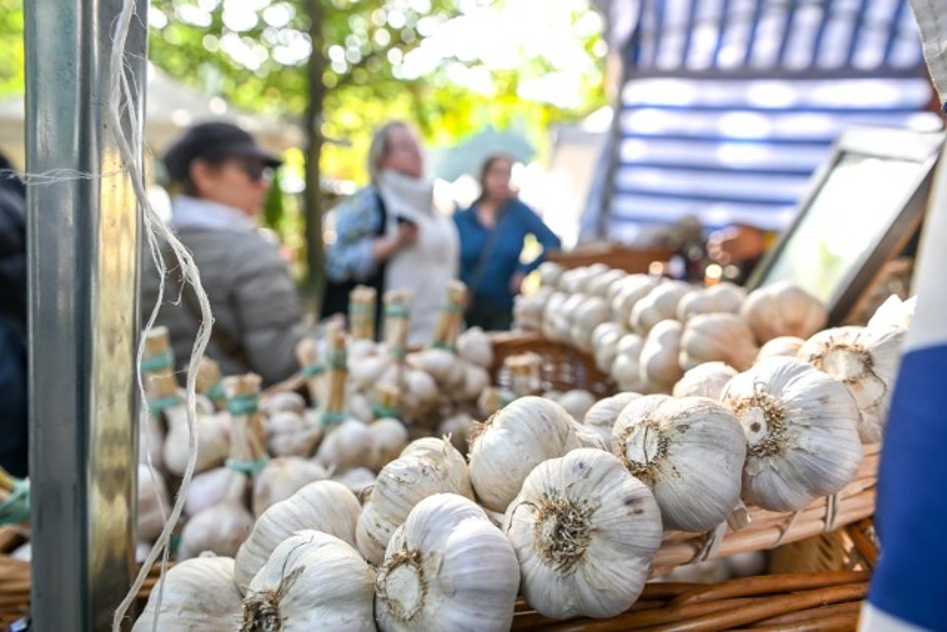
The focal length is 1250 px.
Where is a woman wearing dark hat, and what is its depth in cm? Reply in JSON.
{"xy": [228, 255], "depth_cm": 387.4}
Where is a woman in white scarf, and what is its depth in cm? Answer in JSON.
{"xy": [394, 234], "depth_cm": 481.4}
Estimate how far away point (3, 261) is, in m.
3.551
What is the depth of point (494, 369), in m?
3.618
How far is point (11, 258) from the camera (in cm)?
357.4
